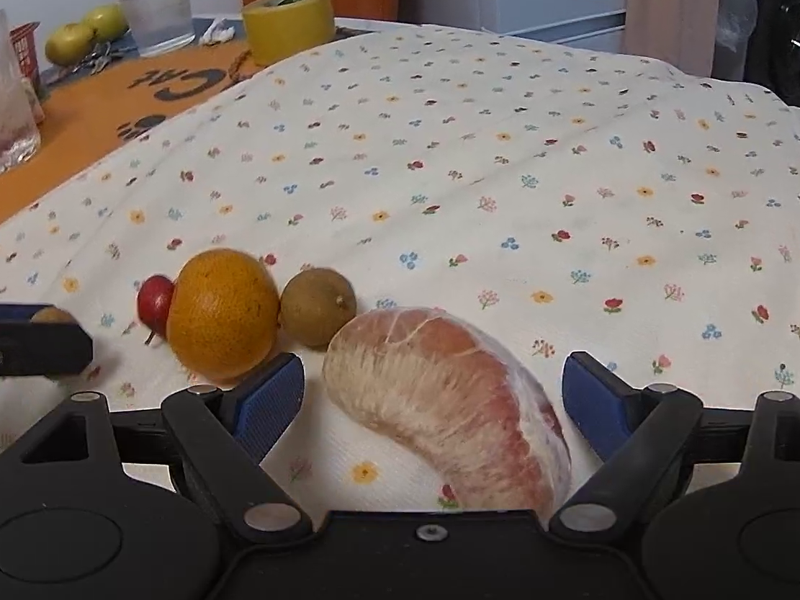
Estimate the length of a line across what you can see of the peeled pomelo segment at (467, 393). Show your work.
Real size ≈ 3.9 cm
Endpoints: (419, 455), (504, 348)
Apparent size = sqrt((504 - 419)^2 + (455 - 348)^2) = 137 px
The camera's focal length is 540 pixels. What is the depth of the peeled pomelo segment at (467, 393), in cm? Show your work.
Distance = focal length * real size / apparent size = 540 * 3.9 / 137 = 15.4 cm
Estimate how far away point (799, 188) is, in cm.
22.0
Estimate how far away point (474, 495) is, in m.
0.126
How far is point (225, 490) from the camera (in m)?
0.061
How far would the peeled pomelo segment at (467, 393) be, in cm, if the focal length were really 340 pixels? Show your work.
Distance = focal length * real size / apparent size = 340 * 3.9 / 137 = 9.7 cm
